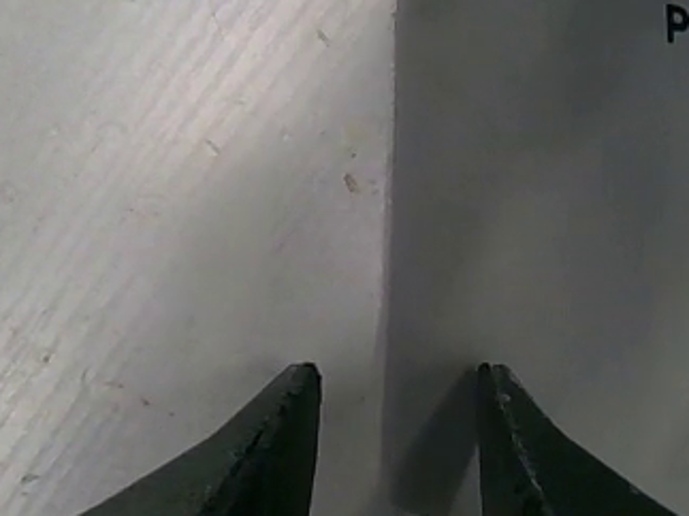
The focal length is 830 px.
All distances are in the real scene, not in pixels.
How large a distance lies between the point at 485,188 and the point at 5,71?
8.7cm

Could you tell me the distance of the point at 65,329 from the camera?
0.503ft

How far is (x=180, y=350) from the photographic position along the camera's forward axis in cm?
15.6

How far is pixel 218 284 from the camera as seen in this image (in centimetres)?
15.6

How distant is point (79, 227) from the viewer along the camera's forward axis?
0.499ft

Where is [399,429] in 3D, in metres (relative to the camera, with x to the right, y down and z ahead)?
(0.011, 0.033, 0.161)

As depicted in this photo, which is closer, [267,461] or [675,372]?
[267,461]

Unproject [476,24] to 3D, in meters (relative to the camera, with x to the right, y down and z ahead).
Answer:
(0.025, -0.044, 0.154)

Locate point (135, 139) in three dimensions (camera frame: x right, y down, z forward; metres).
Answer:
(-0.036, -0.021, 0.152)

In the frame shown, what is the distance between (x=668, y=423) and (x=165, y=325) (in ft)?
0.327

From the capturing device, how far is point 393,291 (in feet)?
0.520

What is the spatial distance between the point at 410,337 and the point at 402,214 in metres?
0.024

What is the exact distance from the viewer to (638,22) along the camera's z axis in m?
0.155

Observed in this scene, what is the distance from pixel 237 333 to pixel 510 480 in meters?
0.076

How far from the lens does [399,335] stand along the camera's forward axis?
0.522 feet

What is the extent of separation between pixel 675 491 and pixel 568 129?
77 mm

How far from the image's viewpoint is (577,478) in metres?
0.091

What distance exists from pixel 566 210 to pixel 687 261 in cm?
2.8

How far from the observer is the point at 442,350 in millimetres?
159

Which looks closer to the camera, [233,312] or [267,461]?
[267,461]

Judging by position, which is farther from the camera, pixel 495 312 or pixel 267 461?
pixel 495 312
